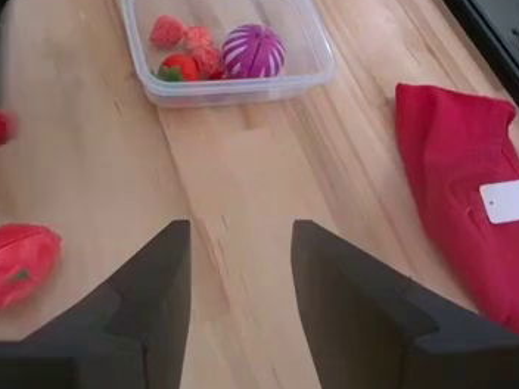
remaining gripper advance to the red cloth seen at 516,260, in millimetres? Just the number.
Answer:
249
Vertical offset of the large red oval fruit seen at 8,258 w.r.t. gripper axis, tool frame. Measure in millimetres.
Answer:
down 101
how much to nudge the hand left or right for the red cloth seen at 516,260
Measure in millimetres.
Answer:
right 257
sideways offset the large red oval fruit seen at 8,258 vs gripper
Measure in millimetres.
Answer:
left 125
